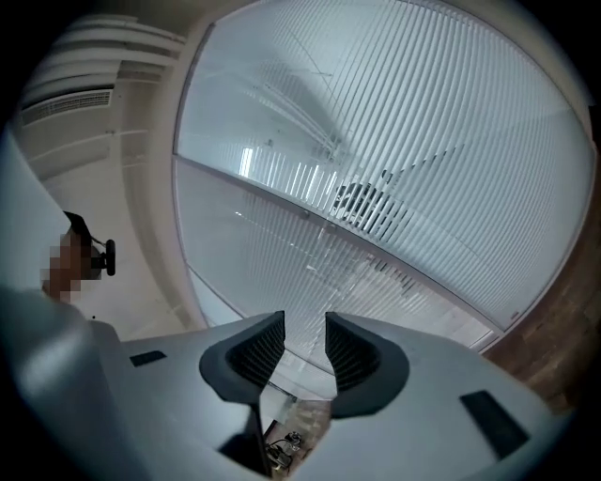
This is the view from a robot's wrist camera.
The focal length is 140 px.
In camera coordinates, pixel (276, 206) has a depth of 491 millimetres.
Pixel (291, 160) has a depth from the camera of 408 millimetres.
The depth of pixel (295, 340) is 809 millimetres.
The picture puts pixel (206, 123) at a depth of 486 millimetres.
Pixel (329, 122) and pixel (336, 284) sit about 527 millimetres from each other.
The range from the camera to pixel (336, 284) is 508 millimetres.
